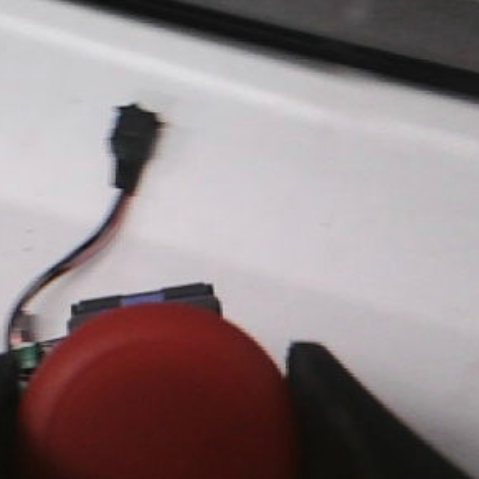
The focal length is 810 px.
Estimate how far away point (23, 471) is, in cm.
9.7
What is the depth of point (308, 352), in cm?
11.0
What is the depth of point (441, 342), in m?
0.340
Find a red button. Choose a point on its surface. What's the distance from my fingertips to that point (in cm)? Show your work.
Where the fingertips would meet: pixel (167, 414), depth ≈ 11.7 cm
Red button: pixel (161, 458), depth ≈ 9.7 cm
Ahead = object depth − fingertip depth = 9.7 − 11.7 = -2.0 cm
Right of the fingertips ≈ -0.1 cm
Down from the fingertips ≈ 0.0 cm
Distance = √(ahead² + right² + down²) = √((-2.0)² + (-0.1)² + 0.0²) = 2.0 cm
